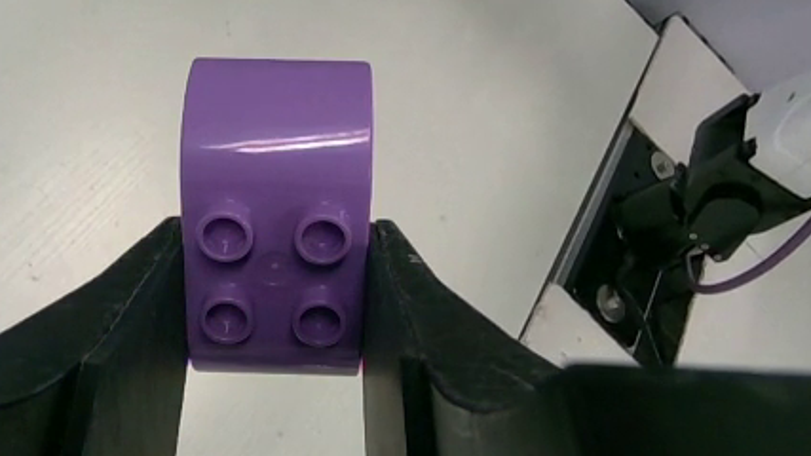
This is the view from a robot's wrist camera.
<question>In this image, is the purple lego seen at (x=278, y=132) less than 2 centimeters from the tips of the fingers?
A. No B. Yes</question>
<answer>A.</answer>
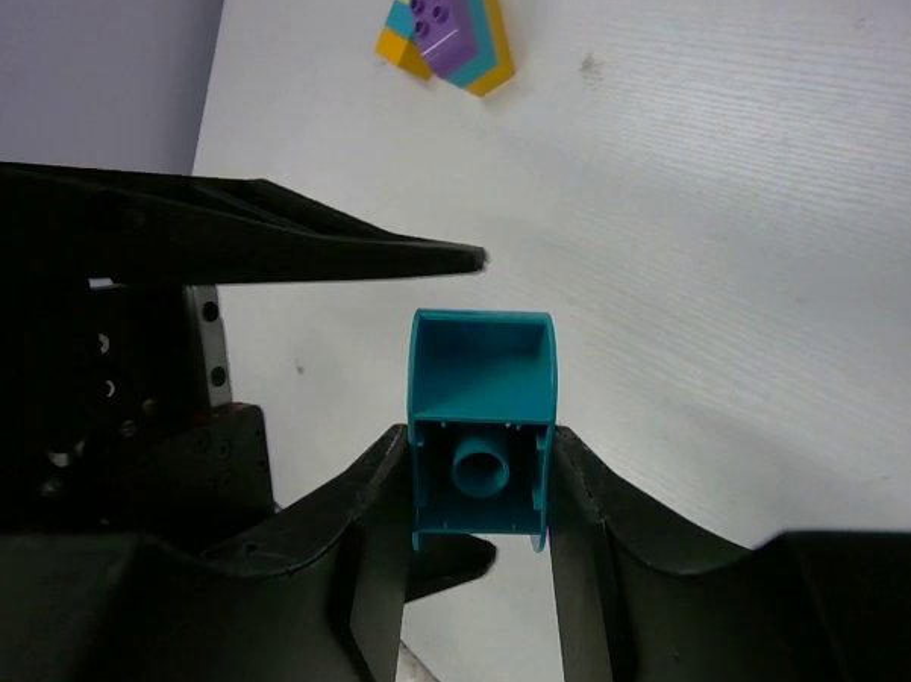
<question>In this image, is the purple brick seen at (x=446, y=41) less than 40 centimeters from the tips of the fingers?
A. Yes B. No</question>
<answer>A.</answer>
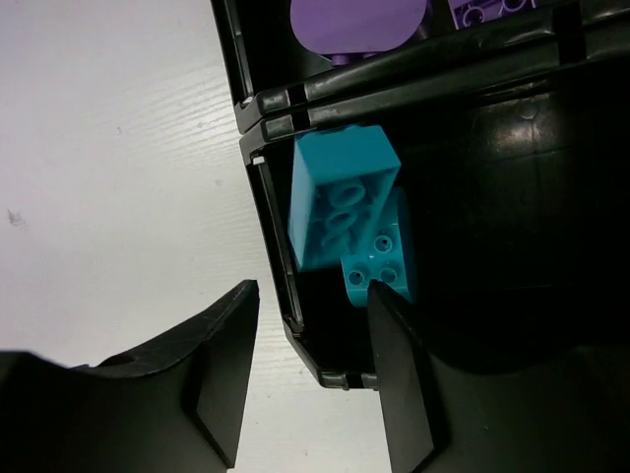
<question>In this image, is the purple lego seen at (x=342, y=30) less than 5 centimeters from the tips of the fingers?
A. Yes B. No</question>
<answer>B.</answer>
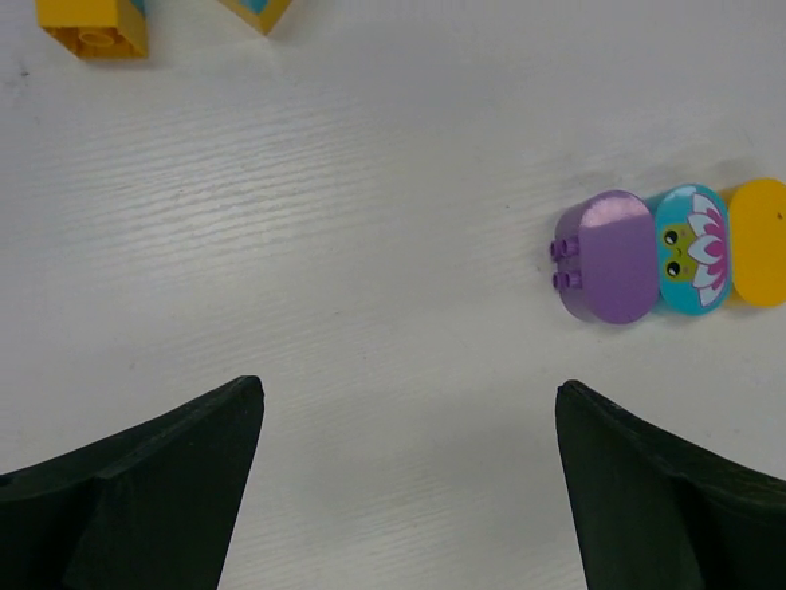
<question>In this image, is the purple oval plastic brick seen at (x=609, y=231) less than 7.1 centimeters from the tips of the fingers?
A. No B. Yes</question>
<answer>A.</answer>
